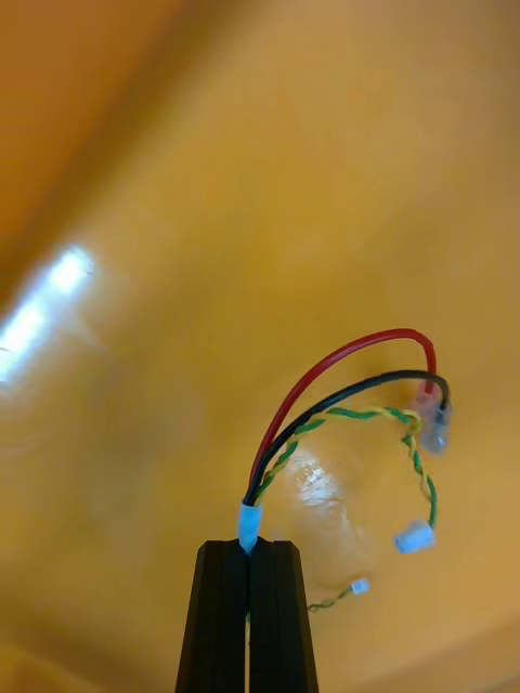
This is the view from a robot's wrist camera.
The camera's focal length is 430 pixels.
Prompt: Quick one: depth of the spot at (73, 261)? Report lengths in cm.
Response: 11.4

Prompt: Which of these two is further from the camera: the spot at (485, 430), the spot at (400, 626)?
Response: spot at (400, 626)

Prompt: Is the spot at (251, 571) further back in the scene than the spot at (34, 494)? True or false?
Response: False.

Prompt: How far is the spot at (182, 270) from me, looking through this camera? Report lengths in cm.
Response: 11.4

Prompt: what depth is the spot at (472, 408) at
Report lengths in cm.
Response: 13.1

Prompt: From the spot at (400, 626), how far is the spot at (485, 430)? Report lengths in cm.
Response: 10.3

